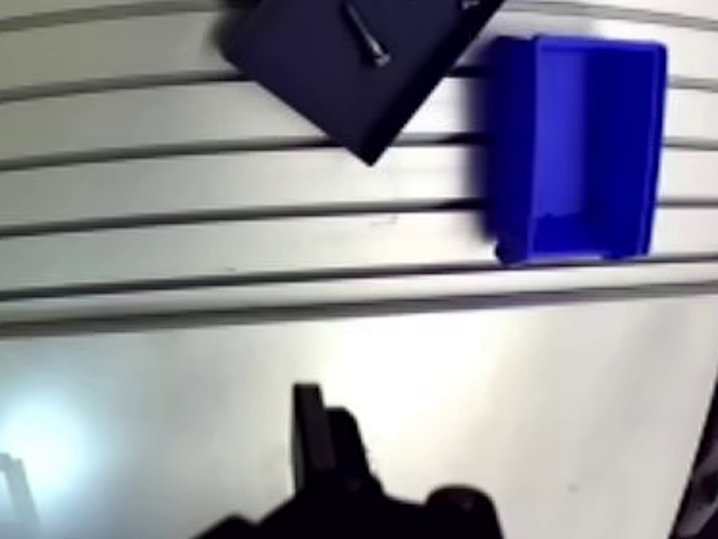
- distance camera the point at column 487, row 165
- Around 544 mm.
- Need depth of the point at column 674, row 225 from the camera.
- That's 594 mm.
- the camera and the point at column 579, row 487 less than 500 mm apart? True or false?
- false
- Which one is more in the foreground, the point at column 666, row 387 or the point at column 159, row 91?
- The point at column 159, row 91, by the look of it.
- Give an estimate of the distance between the point at column 415, row 201 and the point at column 674, row 225.
- roughly 234 mm
- distance from the point at column 159, row 91 to the point at column 56, row 155?
- roughly 87 mm
- If you measured straight from the point at column 487, row 165 to the point at column 666, row 387 with a ruler, what would you get?
- I'd say 281 mm.
